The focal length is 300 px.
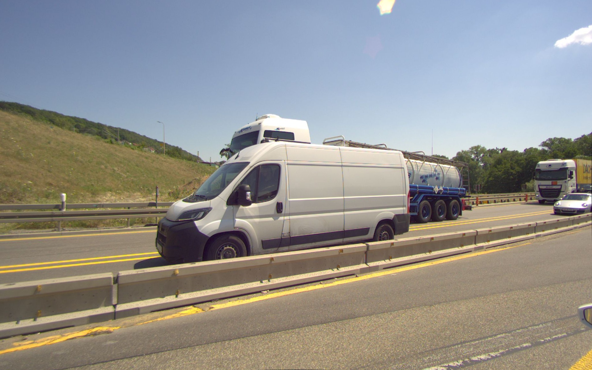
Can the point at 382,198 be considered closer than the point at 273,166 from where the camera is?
No

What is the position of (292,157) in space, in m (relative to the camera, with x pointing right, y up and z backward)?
(-0.13, 0.57, -6.08)

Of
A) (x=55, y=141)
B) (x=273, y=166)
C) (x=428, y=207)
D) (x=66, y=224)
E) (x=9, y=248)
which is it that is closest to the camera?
(x=273, y=166)

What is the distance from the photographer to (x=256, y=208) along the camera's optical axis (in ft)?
18.4

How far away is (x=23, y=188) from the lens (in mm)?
14098

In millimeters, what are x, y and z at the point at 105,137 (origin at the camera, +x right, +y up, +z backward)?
(-29073, 7240, -45912)

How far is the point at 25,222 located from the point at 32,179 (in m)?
7.38

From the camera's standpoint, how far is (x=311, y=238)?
20.5 ft

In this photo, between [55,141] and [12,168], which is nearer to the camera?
[12,168]

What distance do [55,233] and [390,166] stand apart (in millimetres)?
10041

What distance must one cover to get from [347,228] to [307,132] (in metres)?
4.44

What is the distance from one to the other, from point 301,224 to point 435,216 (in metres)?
11.2

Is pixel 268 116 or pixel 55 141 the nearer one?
pixel 268 116

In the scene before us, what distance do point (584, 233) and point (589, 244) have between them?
2.70m

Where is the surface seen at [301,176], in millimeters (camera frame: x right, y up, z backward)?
(65, 215, -6144)

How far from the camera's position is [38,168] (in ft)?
60.6

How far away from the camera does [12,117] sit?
27.7m

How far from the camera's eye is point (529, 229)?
10127 mm

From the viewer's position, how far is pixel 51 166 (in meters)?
20.6

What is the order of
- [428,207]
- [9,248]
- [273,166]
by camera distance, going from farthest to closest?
[428,207] → [9,248] → [273,166]

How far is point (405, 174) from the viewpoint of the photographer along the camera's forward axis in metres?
7.98

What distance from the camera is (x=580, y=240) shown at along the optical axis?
9.01 m

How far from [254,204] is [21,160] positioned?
20.0 metres
